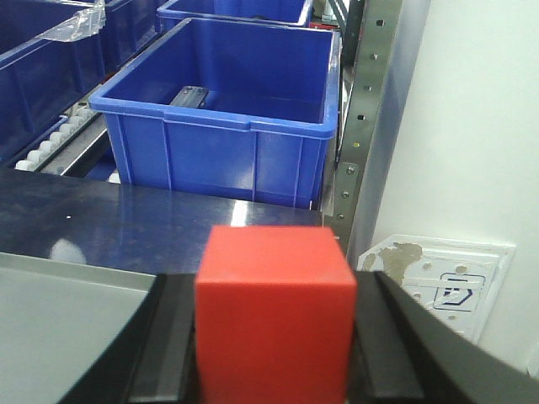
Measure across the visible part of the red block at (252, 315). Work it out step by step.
Real span ≈ 3.2 cm
Edge pixels: (195, 315), (353, 315)
Apparent span = 353 - 195 = 158 px
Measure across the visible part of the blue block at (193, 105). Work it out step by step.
Real span ≈ 35.3 cm
Edge pixels: (92, 95), (336, 121)
Apparent span = √((336 - 92)² + (121 - 95)²) = 245 px
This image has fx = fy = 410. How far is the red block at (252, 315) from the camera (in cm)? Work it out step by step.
Distance from the camera = focal length · real span / apparent span = 410 · 3.2 / 158 = 8.3 cm
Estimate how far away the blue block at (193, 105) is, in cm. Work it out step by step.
Distance from the camera = focal length · real span / apparent span = 410 · 35.3 / 245 = 59.1 cm
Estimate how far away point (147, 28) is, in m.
1.21
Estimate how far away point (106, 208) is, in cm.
60.0
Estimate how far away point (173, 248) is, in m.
0.53
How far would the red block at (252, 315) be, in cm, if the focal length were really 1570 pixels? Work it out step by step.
Distance from the camera = focal length · real span / apparent span = 1570 · 3.2 / 158 = 31.8 cm
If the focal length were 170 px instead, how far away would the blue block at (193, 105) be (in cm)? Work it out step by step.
Distance from the camera = focal length · real span / apparent span = 170 · 35.3 / 245 = 24.5 cm
